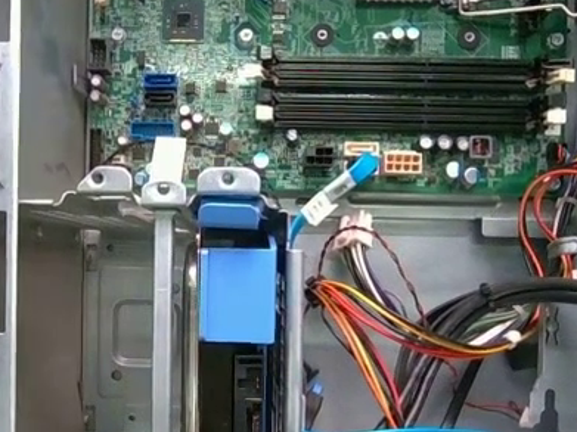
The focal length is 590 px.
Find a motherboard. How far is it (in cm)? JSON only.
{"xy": [297, 37], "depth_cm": 29.7}
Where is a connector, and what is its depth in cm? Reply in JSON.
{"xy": [399, 162], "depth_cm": 28.7}
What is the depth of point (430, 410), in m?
0.309
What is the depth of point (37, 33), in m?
0.233
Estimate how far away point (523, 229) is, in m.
0.282
